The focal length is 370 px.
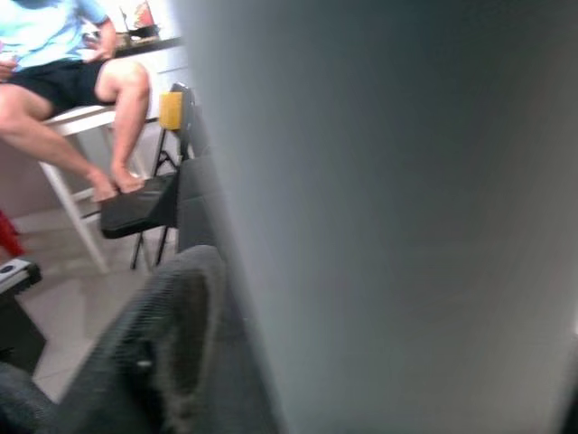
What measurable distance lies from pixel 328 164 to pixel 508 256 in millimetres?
27

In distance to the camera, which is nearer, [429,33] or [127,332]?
[429,33]

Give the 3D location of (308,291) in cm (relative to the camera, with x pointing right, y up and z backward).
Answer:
(0.3, -1.2, -5.5)

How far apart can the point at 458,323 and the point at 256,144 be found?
39 mm

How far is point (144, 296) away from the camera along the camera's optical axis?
0.067m

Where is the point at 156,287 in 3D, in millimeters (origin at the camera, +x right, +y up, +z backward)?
(-24, -14, -68)

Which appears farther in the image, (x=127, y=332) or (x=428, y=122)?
(x=127, y=332)

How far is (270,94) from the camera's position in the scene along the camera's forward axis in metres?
0.042

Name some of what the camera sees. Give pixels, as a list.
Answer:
- person (63, 63)

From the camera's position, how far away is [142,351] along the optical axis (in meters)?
0.061

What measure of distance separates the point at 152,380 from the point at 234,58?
0.177 feet

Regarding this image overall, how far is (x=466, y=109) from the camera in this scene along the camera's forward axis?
0.129 feet

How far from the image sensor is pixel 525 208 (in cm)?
4.5

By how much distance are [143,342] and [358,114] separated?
0.166ft

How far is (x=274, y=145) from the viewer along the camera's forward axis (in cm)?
4.4

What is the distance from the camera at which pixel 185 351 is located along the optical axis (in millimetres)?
70

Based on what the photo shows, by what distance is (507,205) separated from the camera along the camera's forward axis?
0.044 meters
